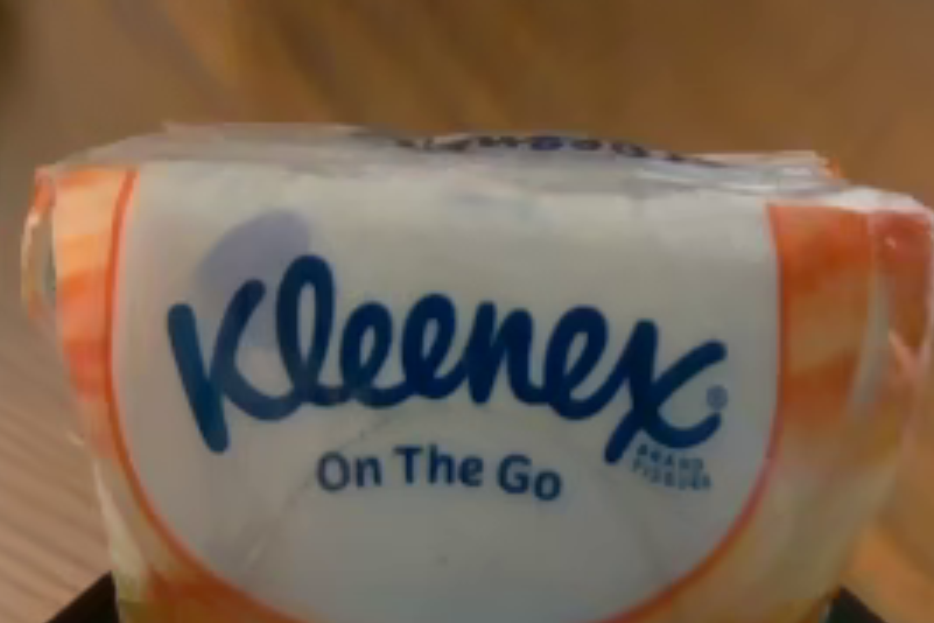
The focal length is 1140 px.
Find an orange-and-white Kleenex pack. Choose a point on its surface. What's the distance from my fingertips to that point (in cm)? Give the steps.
Where the fingertips would meet: at (445, 595), depth: about 9.5 cm
Orange-and-white Kleenex pack: at (498, 372), depth: about 6.5 cm
Ahead = object depth - fingertip depth = 6.5 - 9.5 = -3.0 cm
Right of the fingertips: about 0.3 cm
Down from the fingertips: about -2.4 cm
Total distance = sqrt(ahead^2 + right^2 + down^2) = sqrt((-3.0)^2 + 0.3^2 + (-2.4)^2) = 3.9 cm
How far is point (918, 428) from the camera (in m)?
0.309
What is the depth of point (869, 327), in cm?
6.6
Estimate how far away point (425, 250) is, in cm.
6.4
